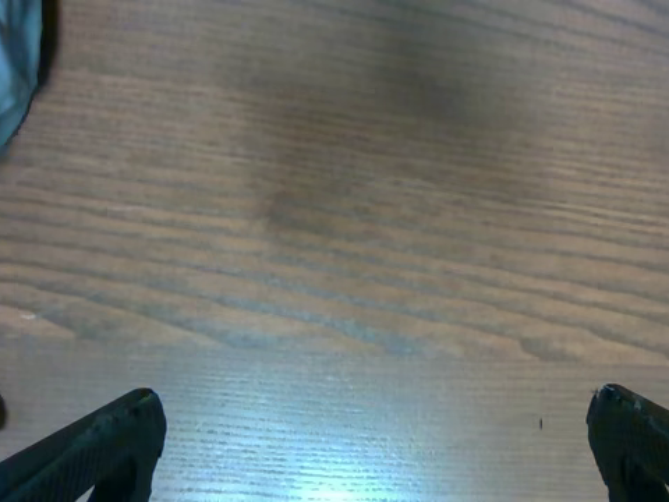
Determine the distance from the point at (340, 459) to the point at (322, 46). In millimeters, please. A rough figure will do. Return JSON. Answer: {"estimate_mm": 231}
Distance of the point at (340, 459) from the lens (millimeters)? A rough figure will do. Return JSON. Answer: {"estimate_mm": 246}
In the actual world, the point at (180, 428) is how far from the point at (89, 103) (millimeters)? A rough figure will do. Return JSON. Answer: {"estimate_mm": 180}
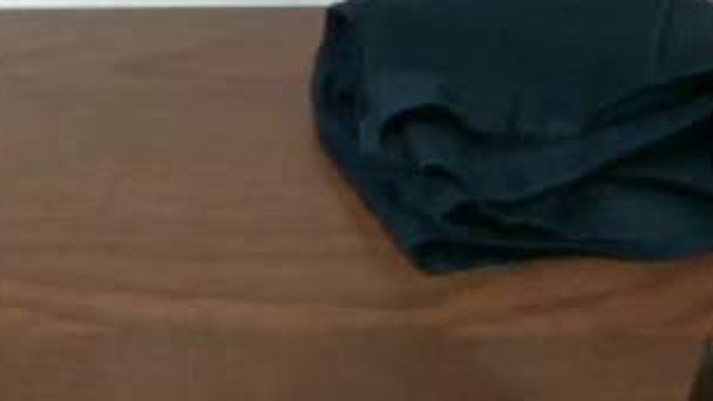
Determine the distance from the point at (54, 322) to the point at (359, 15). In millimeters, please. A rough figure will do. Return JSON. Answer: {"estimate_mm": 254}
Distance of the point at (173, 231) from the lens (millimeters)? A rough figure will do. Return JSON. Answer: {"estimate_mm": 375}
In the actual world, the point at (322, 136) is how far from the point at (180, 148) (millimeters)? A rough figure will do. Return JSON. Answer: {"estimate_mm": 83}
